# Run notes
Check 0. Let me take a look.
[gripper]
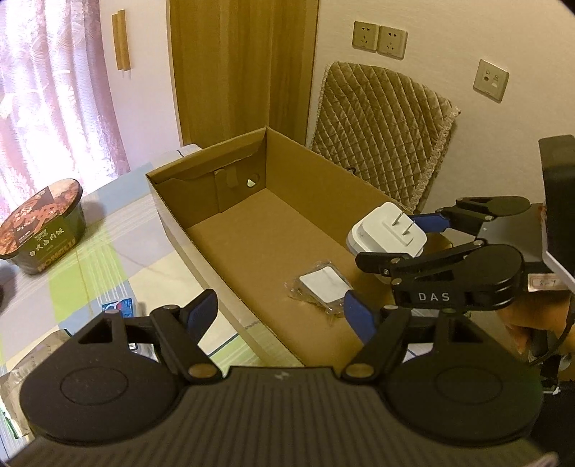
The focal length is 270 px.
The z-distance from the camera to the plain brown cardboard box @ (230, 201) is 45.6 cm.
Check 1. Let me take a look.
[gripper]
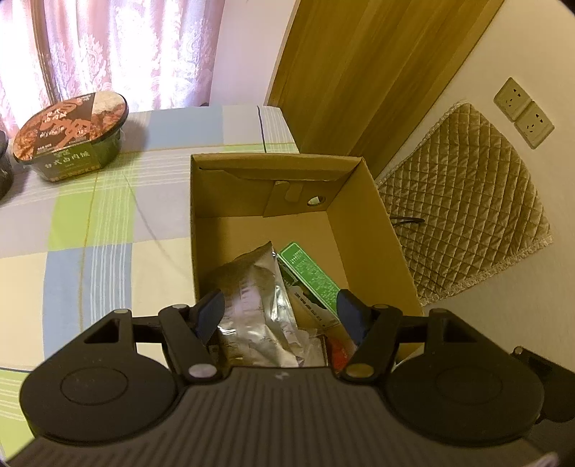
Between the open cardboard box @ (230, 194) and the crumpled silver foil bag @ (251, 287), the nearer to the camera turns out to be the crumpled silver foil bag.
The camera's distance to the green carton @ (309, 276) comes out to 30.7 cm.
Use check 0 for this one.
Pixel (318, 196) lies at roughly 40.4 cm from the camera.
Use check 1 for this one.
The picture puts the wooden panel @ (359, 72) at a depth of 50.0 cm.
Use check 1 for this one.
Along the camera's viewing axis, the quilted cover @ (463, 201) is 55.5 cm out.
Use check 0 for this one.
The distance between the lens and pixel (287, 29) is 61.9 cm.
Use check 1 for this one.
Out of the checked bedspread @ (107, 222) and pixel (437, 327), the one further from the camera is the checked bedspread @ (107, 222).
